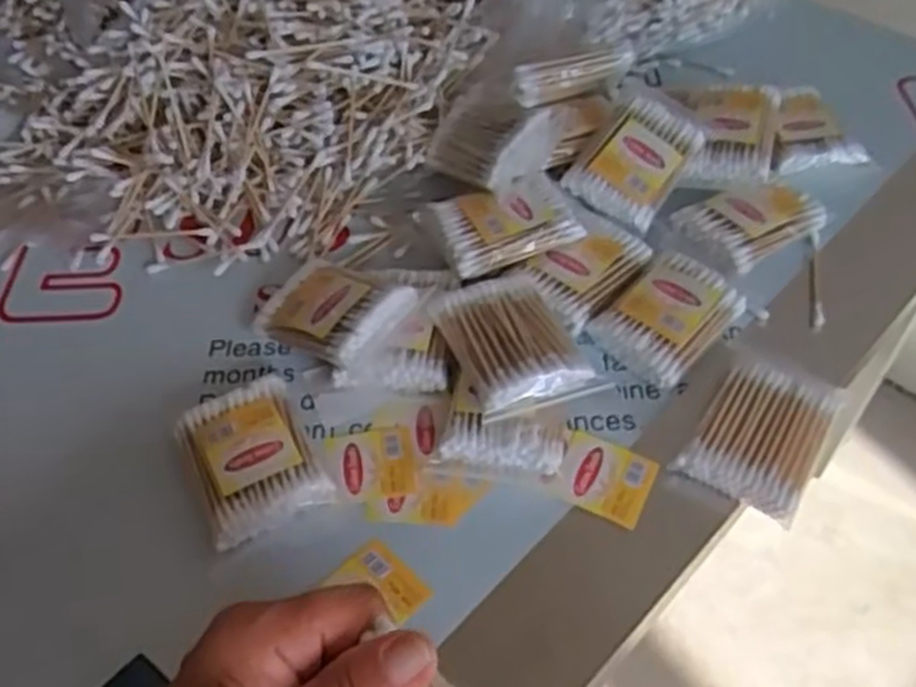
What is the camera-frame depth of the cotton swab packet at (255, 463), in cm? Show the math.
Opposite edges: (216, 397), (277, 525)
True size parallel to the image plane ≈ 6.8 cm
Size in the image = sqrt((277 - 216)^2 + (525 - 397)^2) = 142 px
Focal length ≈ 860 px
Depth = focal length * true size / size in the image = 860 * 6.8 / 142 = 41.2 cm
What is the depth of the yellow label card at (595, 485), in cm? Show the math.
Opposite edges: (544, 479), (638, 520)
True size parallel to the image plane ≈ 4.9 cm
Size in the image = sqrt((638 - 544)^2 + (520 - 479)^2) = 103 px
Depth = focal length * true size / size in the image = 860 * 4.9 / 103 = 40.9 cm
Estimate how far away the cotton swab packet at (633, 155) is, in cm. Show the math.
Opposite edges: (666, 104), (596, 211)
True size parallel to the image plane ≈ 7.5 cm
Size in the image = sqrt((666 - 596)^2 + (211 - 104)^2) = 128 px
Depth = focal length * true size / size in the image = 860 * 7.5 / 128 = 50.4 cm
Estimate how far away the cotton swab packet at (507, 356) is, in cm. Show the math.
Opposite edges: (479, 282), (546, 404)
True size parallel to the image plane ≈ 7.0 cm
Size in the image = sqrt((546 - 479)^2 + (404 - 282)^2) = 139 px
Depth = focal length * true size / size in the image = 860 * 7.0 / 139 = 43.3 cm
